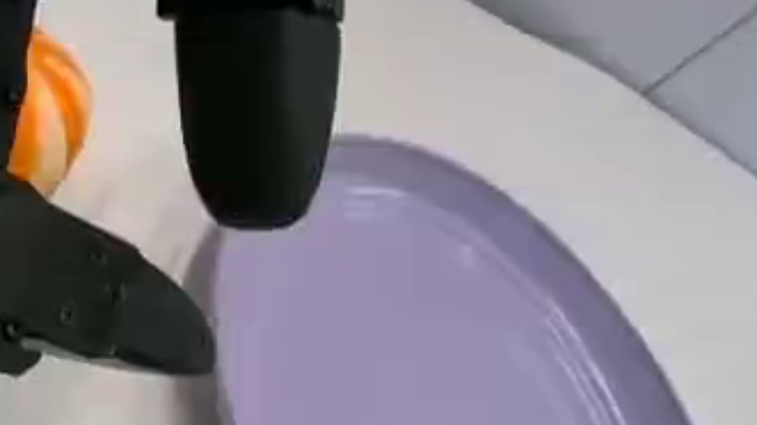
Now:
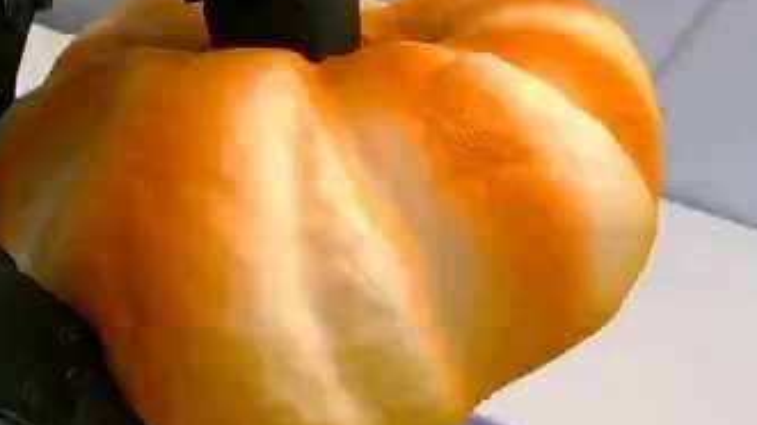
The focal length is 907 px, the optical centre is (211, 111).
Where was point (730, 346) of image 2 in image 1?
[730, 259]
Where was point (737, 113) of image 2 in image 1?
out of view
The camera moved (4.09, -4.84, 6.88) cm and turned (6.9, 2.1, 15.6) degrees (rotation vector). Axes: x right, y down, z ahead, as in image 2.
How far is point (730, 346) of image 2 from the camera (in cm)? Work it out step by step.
Match in image 1: (730, 259)
Lens distortion: too large to triangulate
Depth ~ 42.0 cm
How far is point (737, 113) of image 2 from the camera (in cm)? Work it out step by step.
Match in image 1: out of view, so can't triangulate
Depth ~ 48.4 cm
